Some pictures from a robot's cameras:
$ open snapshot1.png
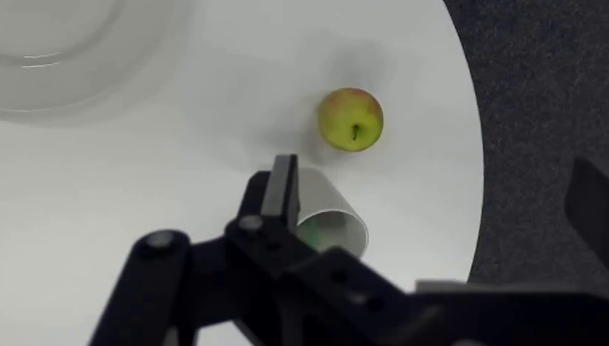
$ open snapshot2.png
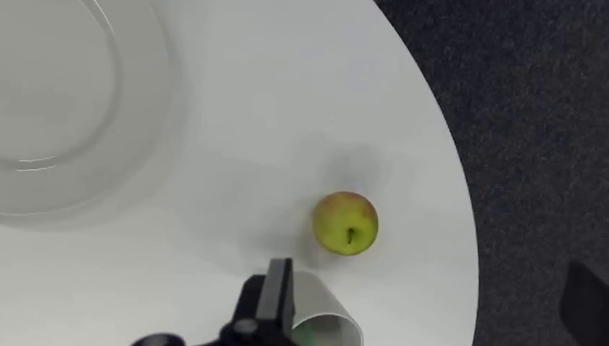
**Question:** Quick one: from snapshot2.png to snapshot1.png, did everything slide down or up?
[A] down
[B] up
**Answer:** [B]

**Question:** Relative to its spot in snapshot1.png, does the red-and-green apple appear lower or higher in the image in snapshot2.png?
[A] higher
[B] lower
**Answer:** [B]

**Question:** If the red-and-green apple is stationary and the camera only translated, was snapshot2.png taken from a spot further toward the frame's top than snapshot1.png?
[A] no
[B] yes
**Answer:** [B]

